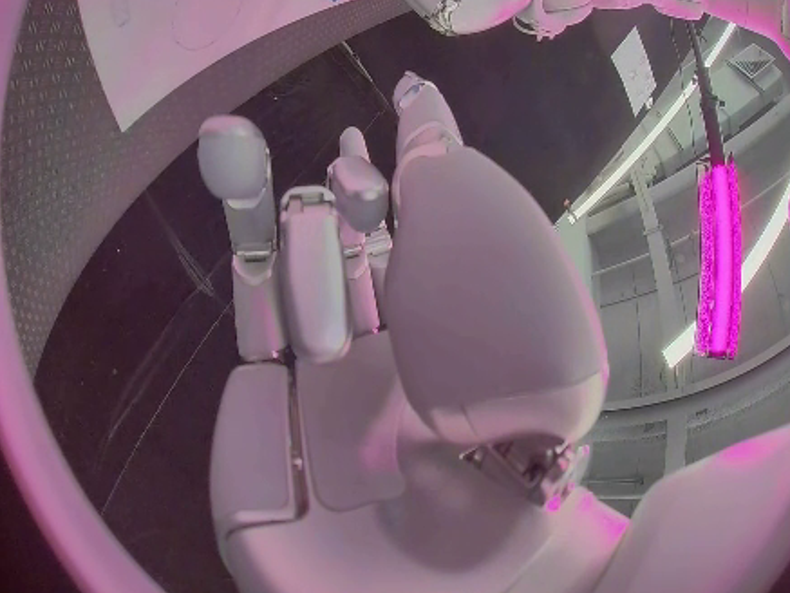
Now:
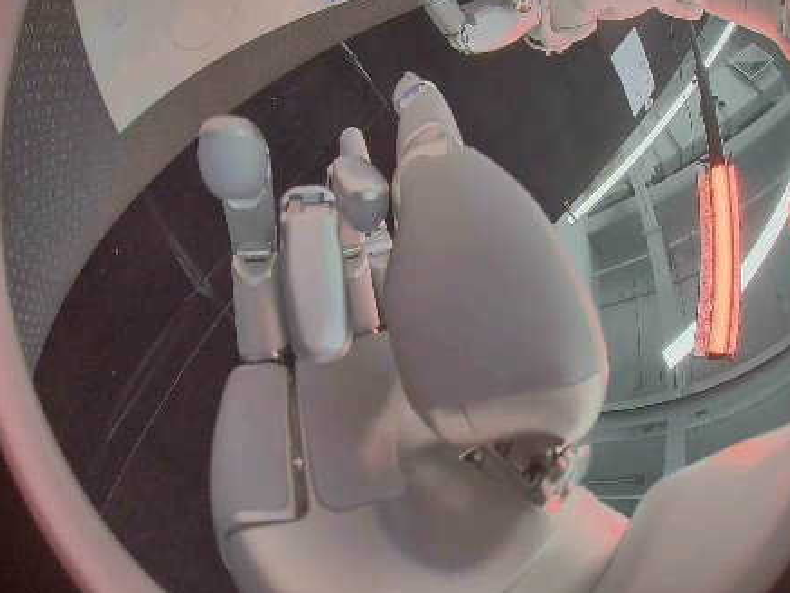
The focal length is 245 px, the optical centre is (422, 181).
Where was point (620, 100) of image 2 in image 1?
[621, 99]
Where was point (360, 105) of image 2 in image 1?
[361, 105]
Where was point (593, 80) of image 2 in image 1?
[593, 80]
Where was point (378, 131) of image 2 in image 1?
[379, 131]
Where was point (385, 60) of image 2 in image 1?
[386, 60]
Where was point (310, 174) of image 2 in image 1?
[310, 174]
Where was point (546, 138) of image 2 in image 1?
[547, 137]
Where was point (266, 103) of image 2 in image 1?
[268, 103]
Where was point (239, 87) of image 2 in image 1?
[241, 87]
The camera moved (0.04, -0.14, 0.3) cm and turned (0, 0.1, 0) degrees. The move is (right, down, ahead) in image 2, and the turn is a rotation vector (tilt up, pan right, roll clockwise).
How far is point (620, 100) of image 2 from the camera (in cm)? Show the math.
In image 1: (621, 99)
Lens distortion: too large to triangulate
Depth by eye ≈ 91.7 cm
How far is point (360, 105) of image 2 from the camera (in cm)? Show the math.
In image 1: (361, 105)
Lens distortion: too large to triangulate
Depth by eye ≈ 97.3 cm
